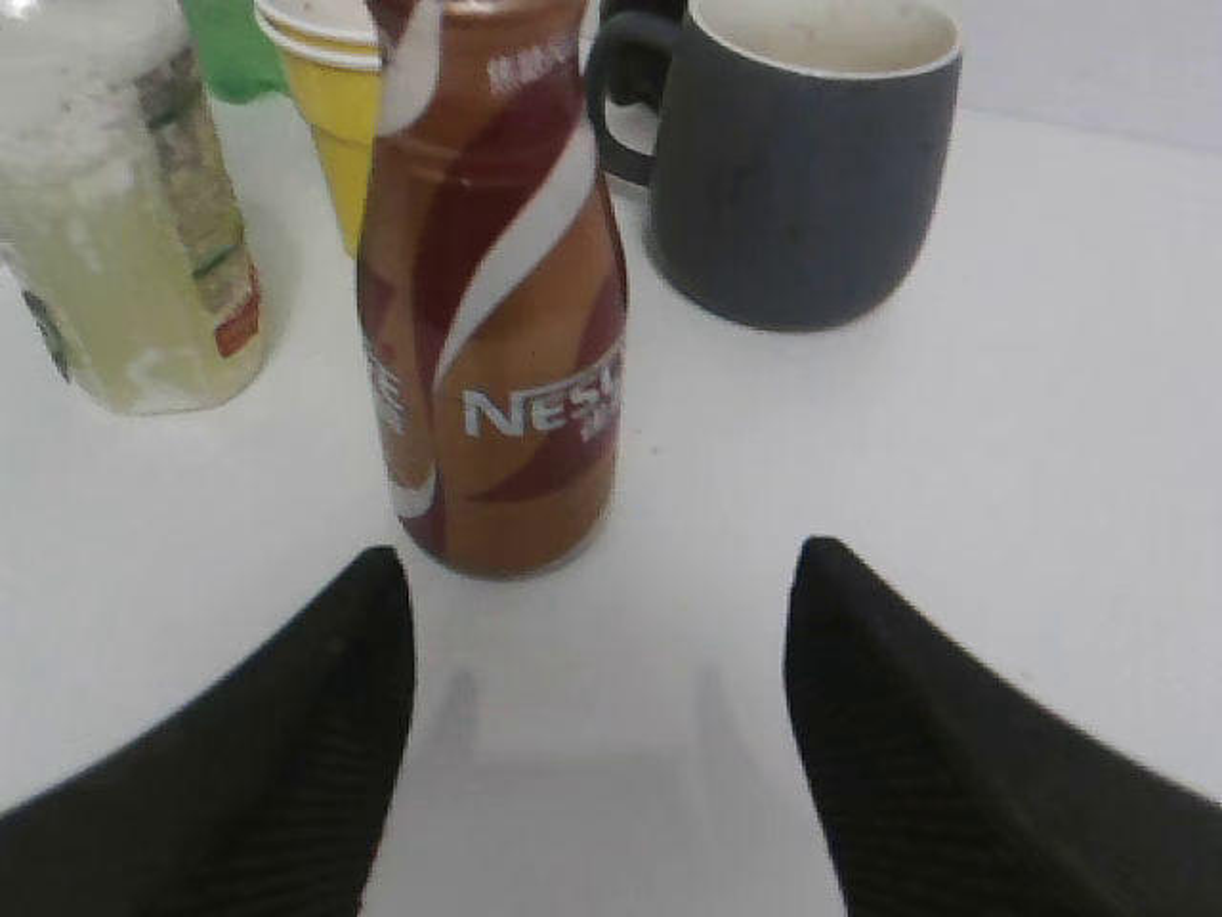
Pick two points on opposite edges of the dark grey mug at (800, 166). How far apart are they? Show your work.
Physical size ≈ 9.1 cm
Edges: (646, 166), (946, 166)
Size in pixels = 946 − 646 = 300 px
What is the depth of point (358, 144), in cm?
26.5
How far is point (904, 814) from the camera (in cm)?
8.3
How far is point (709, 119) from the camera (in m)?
0.26
